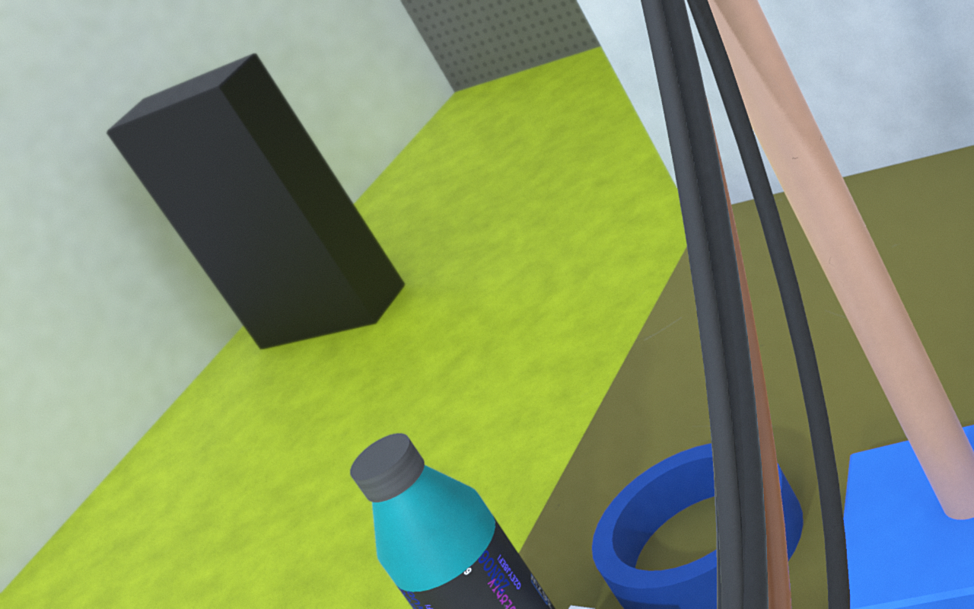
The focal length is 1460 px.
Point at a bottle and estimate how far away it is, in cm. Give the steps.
Location: (440, 535)
Opposite edges: (389, 575), (488, 509)
Span in pixels = √((488 − 389)² + (575 − 509)²) = 119 px
True span ≈ 5.1 cm
Distance = focal length × true span ÷ span in pixels = 1460 × 5.1 ÷ 119 = 62.6 cm
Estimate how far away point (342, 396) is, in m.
2.89
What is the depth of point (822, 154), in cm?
53.0
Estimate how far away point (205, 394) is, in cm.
327.1
